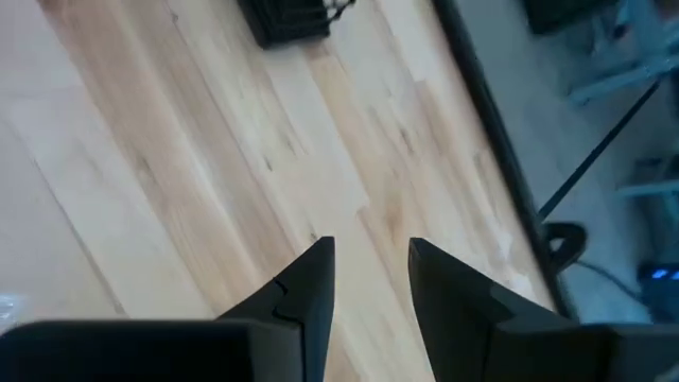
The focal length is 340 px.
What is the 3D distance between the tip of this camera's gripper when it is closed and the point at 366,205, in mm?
232

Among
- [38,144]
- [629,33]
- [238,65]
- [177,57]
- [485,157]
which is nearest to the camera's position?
[38,144]

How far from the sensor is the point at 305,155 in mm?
311

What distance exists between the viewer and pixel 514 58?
230.9 cm

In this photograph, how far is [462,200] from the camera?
0.422 m

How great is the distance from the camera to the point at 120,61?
240 mm

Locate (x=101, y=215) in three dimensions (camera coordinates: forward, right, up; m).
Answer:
(0.222, -0.154, -0.016)

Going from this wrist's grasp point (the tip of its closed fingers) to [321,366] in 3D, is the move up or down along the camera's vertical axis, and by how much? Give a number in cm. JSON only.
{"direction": "down", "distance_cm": 2.3}

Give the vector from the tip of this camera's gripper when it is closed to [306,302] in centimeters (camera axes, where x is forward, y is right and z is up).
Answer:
(-4.5, -1.7, -0.2)

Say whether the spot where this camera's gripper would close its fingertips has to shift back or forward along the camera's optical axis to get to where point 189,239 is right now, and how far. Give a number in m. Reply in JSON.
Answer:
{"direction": "forward", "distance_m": 0.140}

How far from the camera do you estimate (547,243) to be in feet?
1.600

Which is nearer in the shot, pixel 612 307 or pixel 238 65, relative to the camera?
pixel 238 65

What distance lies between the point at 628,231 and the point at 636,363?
3.775m

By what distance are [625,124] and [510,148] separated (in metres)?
3.767

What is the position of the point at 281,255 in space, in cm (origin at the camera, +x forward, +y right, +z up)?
(28.5, -4.7, -5.2)

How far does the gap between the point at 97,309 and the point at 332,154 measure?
0.215 m

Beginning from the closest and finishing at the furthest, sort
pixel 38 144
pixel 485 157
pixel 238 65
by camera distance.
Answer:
pixel 38 144, pixel 238 65, pixel 485 157

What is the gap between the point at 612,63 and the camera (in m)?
2.632

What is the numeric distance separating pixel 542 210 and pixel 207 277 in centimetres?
244.6

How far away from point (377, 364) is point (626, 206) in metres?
3.617

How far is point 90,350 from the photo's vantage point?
3.5cm

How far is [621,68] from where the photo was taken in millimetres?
2592

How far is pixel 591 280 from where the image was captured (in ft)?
8.012

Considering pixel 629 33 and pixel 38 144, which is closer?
pixel 38 144

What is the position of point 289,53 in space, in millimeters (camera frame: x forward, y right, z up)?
(316, -45, 127)

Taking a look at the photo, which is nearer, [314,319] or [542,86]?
[314,319]

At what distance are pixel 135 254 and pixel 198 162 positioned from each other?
0.077 m
